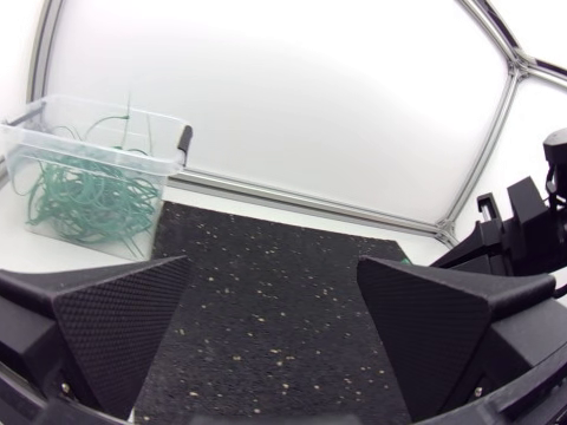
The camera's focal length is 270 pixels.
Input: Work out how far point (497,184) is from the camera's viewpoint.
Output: 0.732 m
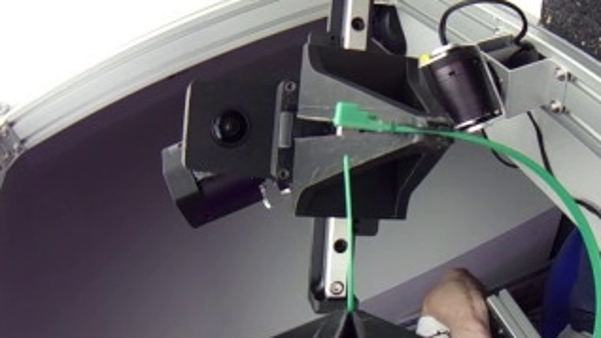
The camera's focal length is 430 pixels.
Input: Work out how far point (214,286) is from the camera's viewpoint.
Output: 1.469 m
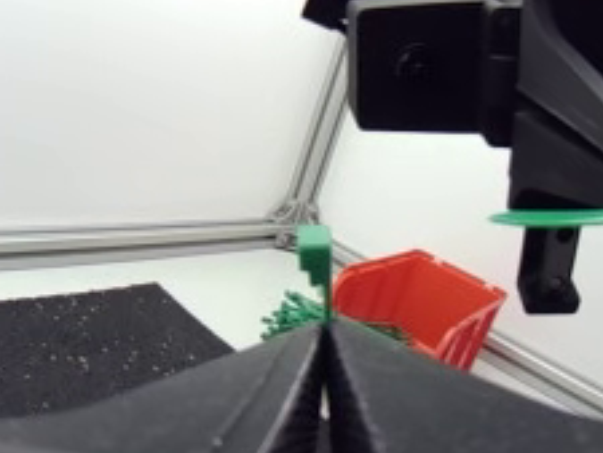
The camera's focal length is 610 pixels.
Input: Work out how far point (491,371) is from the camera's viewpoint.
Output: 0.818 m
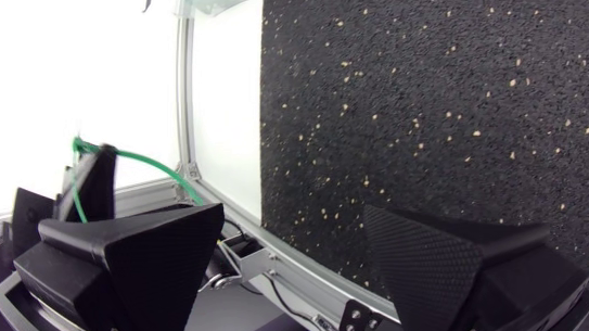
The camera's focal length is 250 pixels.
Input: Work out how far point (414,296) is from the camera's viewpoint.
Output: 0.067 m
